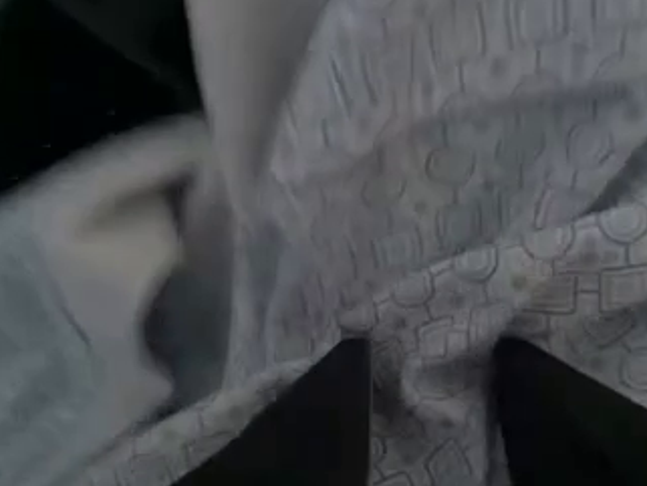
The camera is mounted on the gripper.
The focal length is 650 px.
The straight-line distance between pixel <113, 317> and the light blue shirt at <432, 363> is 5.2 centimetres.
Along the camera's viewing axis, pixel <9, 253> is 11.3 centimetres out.
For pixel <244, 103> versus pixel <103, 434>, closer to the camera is pixel <244, 103>.
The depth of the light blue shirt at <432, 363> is 9.5 centimetres.
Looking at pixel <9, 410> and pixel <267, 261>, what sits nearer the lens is pixel <267, 261>.
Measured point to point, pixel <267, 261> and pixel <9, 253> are 4.6 centimetres apart.
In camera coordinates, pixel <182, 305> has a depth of 11.1 centimetres.
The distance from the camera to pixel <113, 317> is 10.8 centimetres.
